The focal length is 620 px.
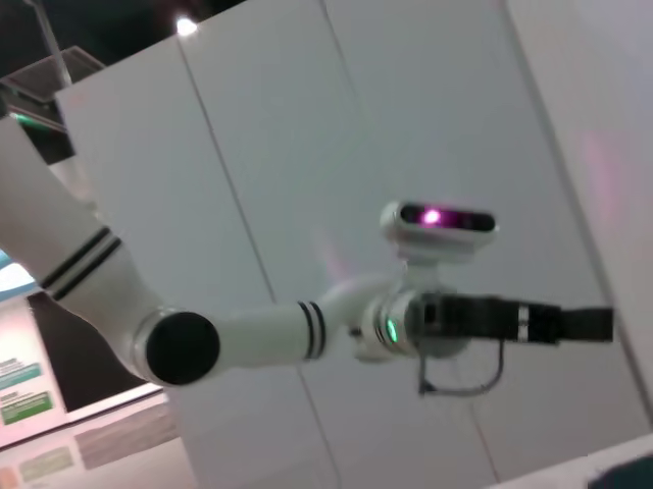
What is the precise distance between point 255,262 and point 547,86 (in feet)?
2.338

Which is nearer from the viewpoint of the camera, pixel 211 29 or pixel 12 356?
pixel 211 29

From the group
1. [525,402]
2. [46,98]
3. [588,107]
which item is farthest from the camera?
[46,98]

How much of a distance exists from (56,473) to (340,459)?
12.274ft

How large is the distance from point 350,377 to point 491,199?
500 mm

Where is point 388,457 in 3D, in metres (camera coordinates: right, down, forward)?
(0.123, 0.477, 1.398)

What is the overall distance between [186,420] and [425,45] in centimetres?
101.8

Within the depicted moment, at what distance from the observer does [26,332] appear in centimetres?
462.1

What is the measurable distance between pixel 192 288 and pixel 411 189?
1.819 ft

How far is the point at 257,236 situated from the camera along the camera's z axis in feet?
4.589

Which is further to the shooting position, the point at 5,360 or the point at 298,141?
the point at 5,360

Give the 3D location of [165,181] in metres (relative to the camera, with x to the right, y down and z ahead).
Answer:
(-0.390, -0.150, 1.438)

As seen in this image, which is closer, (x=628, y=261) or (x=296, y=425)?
(x=628, y=261)

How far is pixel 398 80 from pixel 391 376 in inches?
25.38

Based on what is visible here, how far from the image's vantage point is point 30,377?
15.265 feet

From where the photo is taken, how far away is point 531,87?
1.264 meters

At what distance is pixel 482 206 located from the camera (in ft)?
4.262

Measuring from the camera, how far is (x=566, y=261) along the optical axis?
1271mm

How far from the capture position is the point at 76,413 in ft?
14.747

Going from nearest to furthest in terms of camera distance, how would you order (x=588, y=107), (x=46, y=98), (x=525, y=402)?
1. (x=588, y=107)
2. (x=525, y=402)
3. (x=46, y=98)

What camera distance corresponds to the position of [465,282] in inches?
51.81

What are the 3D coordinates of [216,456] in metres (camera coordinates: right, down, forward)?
(-0.277, 0.501, 1.477)

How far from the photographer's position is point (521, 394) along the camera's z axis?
1321 millimetres
